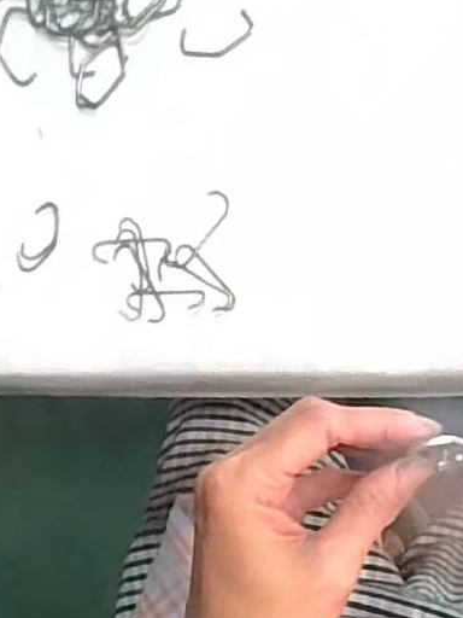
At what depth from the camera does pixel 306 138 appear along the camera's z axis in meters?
0.396

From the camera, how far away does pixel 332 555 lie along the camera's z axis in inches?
10.50

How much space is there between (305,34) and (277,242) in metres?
0.104

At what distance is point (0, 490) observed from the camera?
1.178 meters

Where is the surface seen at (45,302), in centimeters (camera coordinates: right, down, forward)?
(-9.7, -0.3, 40.8)

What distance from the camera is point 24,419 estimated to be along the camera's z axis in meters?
1.154

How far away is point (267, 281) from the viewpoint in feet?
1.285

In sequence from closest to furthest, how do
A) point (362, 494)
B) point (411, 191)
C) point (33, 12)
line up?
point (362, 494) → point (411, 191) → point (33, 12)

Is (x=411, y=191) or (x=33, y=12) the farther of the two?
(x=33, y=12)

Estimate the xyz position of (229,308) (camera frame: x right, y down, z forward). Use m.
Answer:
(-0.001, 0.000, 0.393)

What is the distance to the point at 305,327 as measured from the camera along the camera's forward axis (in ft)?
1.266

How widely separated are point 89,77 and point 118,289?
0.112 metres

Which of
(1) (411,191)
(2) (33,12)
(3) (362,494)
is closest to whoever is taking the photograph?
(3) (362,494)

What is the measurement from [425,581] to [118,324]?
0.816 feet

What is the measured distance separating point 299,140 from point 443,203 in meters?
0.077

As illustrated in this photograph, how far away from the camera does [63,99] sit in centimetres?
41.9

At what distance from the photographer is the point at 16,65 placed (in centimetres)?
42.2

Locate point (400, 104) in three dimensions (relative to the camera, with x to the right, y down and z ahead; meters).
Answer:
(0.083, -0.099, 0.389)

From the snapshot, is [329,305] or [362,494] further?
[329,305]

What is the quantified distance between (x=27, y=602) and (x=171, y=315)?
0.948m

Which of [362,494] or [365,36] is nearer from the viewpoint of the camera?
[362,494]

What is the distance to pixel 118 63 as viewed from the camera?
416 millimetres

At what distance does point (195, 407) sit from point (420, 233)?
0.210m
